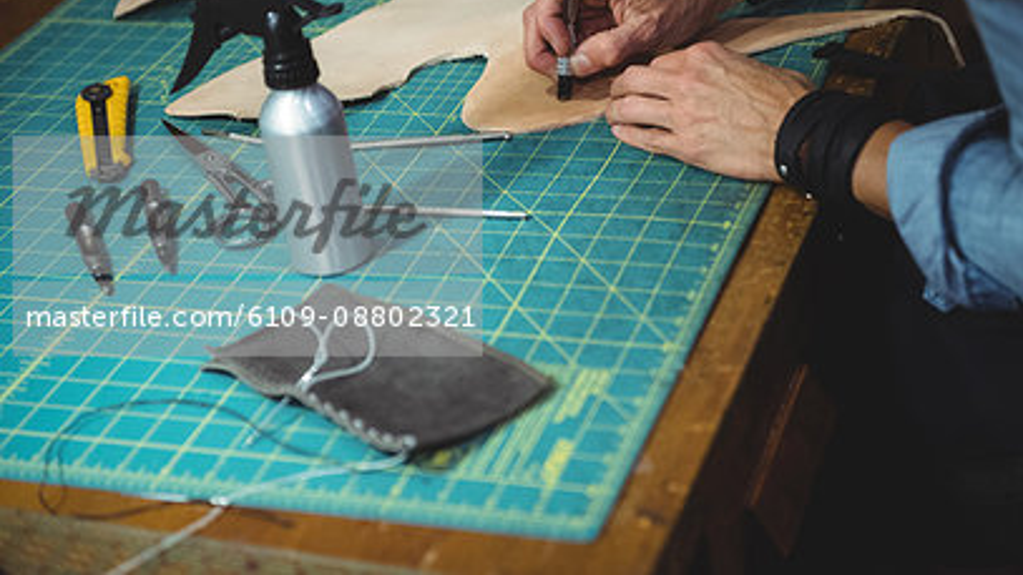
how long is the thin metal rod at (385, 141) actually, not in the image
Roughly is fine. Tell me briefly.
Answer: 0.20 metres, roughly.
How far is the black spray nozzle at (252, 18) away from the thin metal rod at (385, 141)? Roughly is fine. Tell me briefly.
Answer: Estimated: 0.17 metres.
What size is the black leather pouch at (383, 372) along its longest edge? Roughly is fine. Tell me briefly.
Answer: About 0.18 metres, I think.
